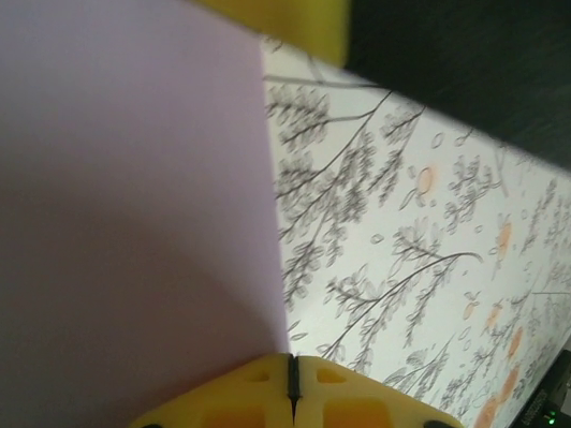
- Which is nearer to the camera, would you say: pixel (98, 196) or pixel (531, 357)?
- pixel (98, 196)
- Which is nearer to the camera, would you say: pixel (148, 157) or pixel (533, 386)?
- pixel (148, 157)
- Which is nearer to the camera, would you say: pixel (352, 124) or pixel (555, 156)?
- pixel (555, 156)
- So is pixel (489, 44) further from the camera than 90 mm, would you say? Return a boolean.
- false
- What is the Euclidean distance between pixel (98, 196) and pixel (148, 157)?
- about 10 mm
